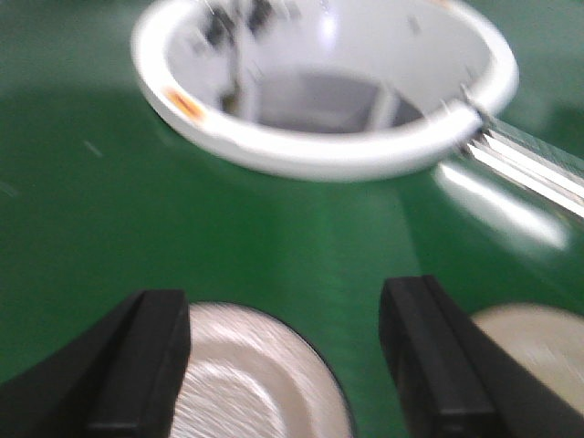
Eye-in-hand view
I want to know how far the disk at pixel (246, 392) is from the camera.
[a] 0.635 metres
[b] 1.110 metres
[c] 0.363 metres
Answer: c
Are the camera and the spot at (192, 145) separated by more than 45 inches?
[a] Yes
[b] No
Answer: b
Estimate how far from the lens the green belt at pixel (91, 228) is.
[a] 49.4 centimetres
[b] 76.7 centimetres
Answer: a
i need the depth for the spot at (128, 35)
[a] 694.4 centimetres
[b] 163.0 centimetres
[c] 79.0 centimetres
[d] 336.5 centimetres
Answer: c
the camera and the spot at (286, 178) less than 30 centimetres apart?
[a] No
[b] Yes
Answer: a
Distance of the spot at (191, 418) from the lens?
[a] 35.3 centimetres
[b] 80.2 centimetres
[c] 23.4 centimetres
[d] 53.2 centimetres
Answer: a
